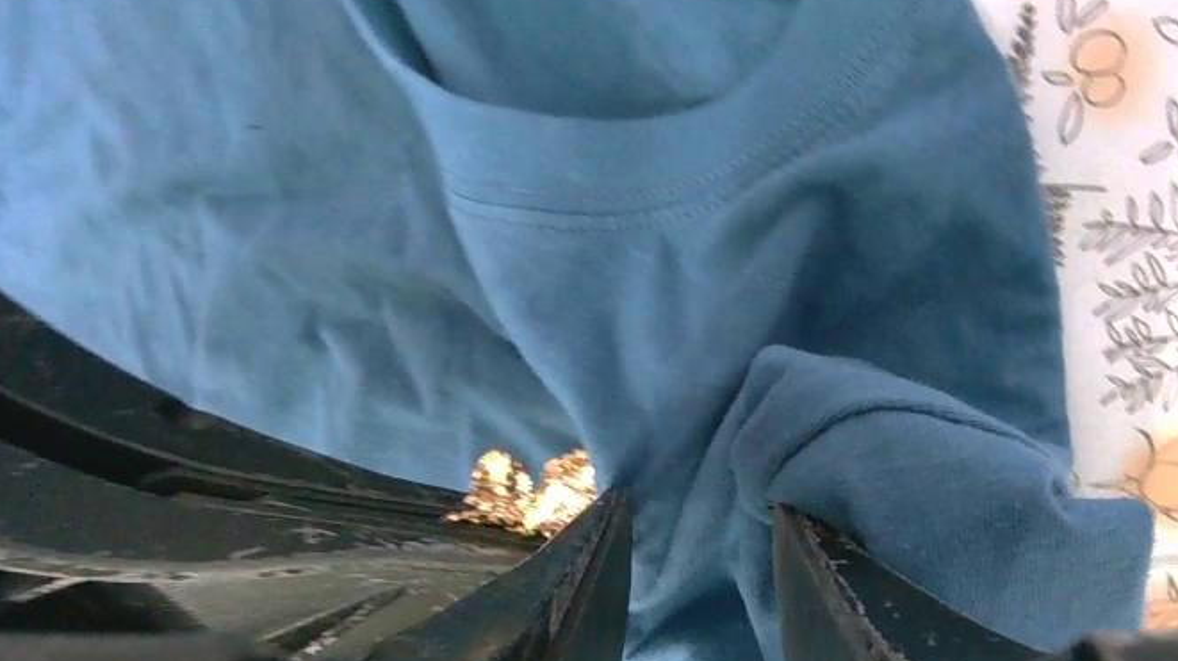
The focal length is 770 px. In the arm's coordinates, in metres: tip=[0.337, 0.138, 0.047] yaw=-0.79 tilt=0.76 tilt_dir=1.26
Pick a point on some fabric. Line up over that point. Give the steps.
Fabric: at (232, 141)
Where the gripper would land: (721, 488)
Error right in the picture ≈ -0.171 m
Error up in the picture ≈ 0.081 m
Picture right, in the arm's axes = (cos(yaw), sin(yaw)) = (cos(-0.79), sin(-0.79)) = (0.704, -0.710)
Picture up, in the arm's axes = (-sin(yaw), cos(yaw)) = (0.710, 0.704)
Move = error right × picture right + error up × picture up = -0.171 × (0.704, -0.710) + 0.081 × (0.710, 0.704) = (-0.063, 0.178) m
Target = tip + move = (0.337, 0.138) + (-0.063, 0.178) = (0.274, 0.316) m
Distance to move = √((-0.063)² + 0.178²) = 0.189 m
Already lined up (within 0.02 m)? 0.189 ≥ 0.02, so no
